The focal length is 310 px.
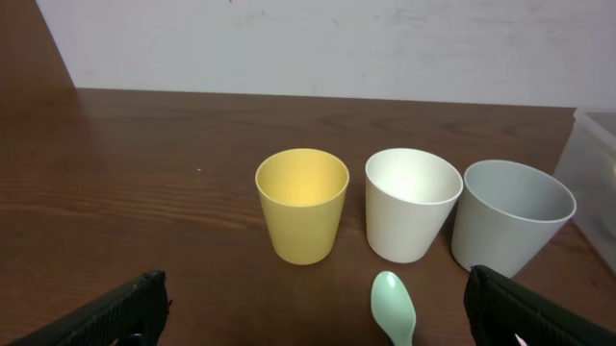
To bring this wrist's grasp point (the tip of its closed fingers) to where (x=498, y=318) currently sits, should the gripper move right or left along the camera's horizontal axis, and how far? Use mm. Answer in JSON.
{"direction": "right", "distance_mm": 49}

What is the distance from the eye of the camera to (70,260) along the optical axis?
28.4 cm

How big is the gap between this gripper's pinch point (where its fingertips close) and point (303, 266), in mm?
192

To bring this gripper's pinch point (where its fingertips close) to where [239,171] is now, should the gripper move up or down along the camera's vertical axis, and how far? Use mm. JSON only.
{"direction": "up", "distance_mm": 37}

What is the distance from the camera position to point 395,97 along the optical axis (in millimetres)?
574

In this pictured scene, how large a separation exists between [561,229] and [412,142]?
0.204 m

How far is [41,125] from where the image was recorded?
0.498 metres

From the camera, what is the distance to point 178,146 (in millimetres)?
448

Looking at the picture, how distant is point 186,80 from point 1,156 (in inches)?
11.65

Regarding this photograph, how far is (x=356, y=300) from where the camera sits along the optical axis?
25.4 cm

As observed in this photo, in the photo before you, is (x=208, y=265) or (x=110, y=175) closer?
(x=208, y=265)

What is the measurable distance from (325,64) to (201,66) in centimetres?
22.9

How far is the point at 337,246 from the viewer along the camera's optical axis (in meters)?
0.299

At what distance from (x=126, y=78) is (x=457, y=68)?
0.615 m

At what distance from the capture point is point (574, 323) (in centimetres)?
6.1

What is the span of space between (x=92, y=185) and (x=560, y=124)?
69.1 centimetres

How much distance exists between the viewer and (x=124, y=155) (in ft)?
1.406

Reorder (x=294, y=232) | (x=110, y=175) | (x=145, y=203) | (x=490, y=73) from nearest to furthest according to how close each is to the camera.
(x=294, y=232)
(x=145, y=203)
(x=110, y=175)
(x=490, y=73)

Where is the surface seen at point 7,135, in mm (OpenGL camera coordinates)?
(-462, 58, -472)

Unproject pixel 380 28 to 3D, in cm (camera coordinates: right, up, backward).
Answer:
(11.5, 23.6, -50.5)

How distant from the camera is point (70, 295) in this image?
0.256 m

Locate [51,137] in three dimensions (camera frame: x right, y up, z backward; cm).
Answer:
(-39.1, 5.4, -46.7)

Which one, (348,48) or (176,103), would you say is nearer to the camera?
(348,48)

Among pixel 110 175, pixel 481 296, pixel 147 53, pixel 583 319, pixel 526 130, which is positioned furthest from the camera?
pixel 147 53

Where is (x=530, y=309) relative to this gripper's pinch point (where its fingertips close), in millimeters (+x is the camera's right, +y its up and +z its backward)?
(49, 4, 28)

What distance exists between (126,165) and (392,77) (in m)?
0.443

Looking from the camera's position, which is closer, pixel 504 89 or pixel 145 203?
pixel 145 203
